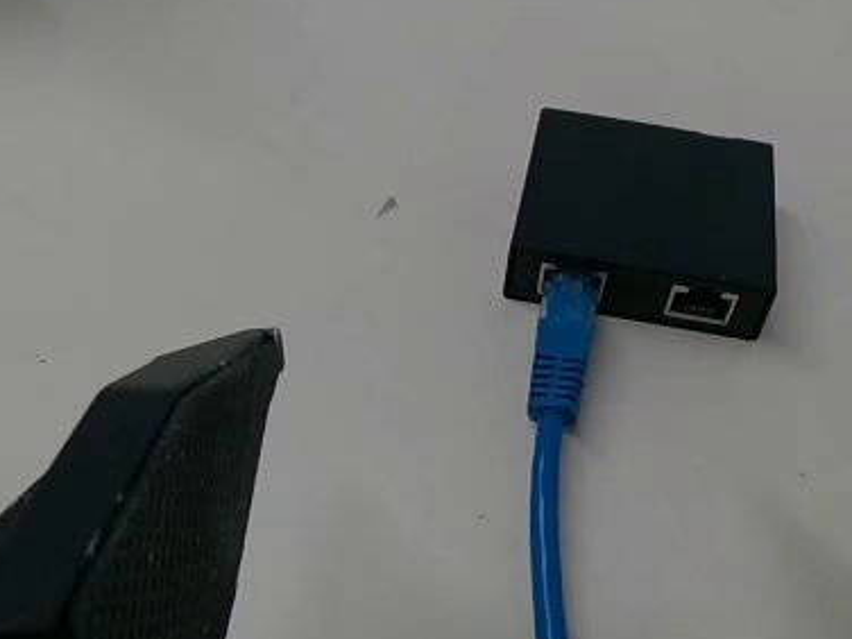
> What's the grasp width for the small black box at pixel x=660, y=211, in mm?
54 mm
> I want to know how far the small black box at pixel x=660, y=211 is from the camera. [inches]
7.6 in
